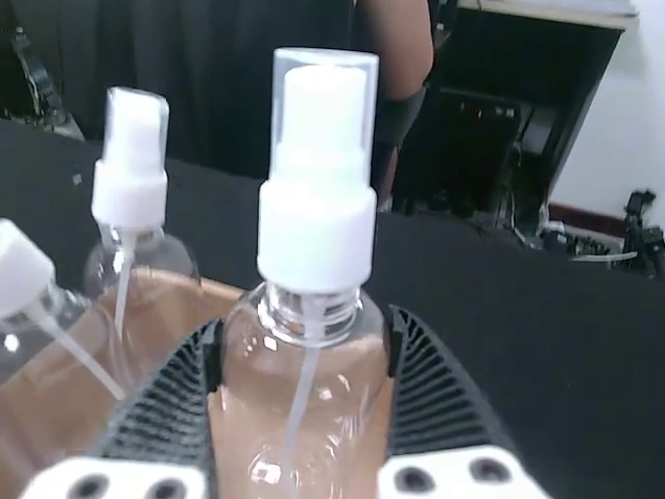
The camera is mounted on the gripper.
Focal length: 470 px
Question: How far does the dark equipment cabinet seen at column 500, row 114 sit from the capped spray bottle seen at column 311, row 239 (centimetres)? Return JSON.
Answer: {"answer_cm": 167.2}

Question: Next: depth of the dark equipment cabinet seen at column 500, row 114 minus depth of the capped spray bottle seen at column 311, row 239. [centimetres] Return JSON.
Answer: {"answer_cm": 150.5}

Question: Find the distance between the point at column 94, row 68 and the camera. [centimetres] Return JSON.
Answer: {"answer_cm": 56.7}

Question: What's the distance from my viewpoint to the point at column 76, row 335 (centimetres)? Return JSON.
Answer: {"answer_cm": 15.9}

Question: What's the distance to the point at column 110, row 203 from the camera position (centimetres)? Return JSON.
Answer: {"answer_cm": 16.6}

Question: What is the distance between the camera and the point at column 567, row 268 (centimetres)? Return JSON.
Answer: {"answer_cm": 34.8}

Question: At what distance from the camera does the point at column 552, row 34 appear (centimetres)? Return JSON.
Answer: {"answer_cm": 141.3}

Question: Between the point at column 76, row 335 and the point at column 567, row 268, what's the distance (centimetres)? Return JSON.
Answer: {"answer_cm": 31.9}

